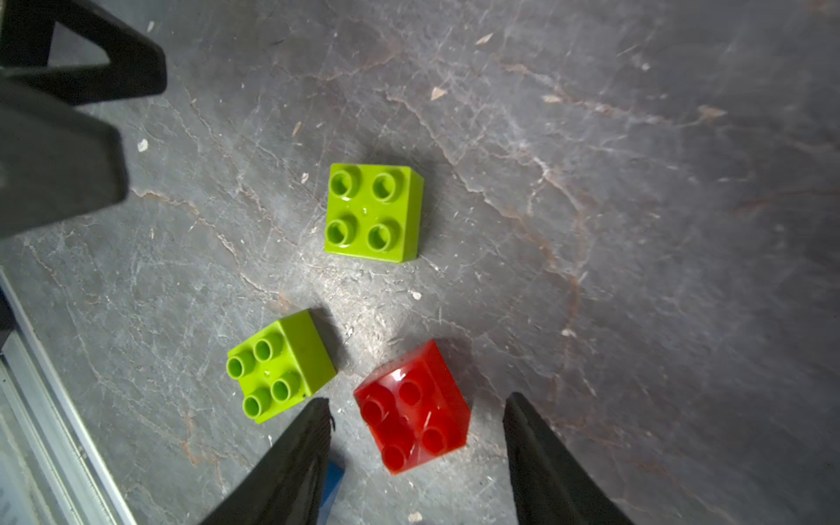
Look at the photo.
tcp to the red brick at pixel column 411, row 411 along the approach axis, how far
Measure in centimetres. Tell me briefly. Close to 0.6 centimeters.
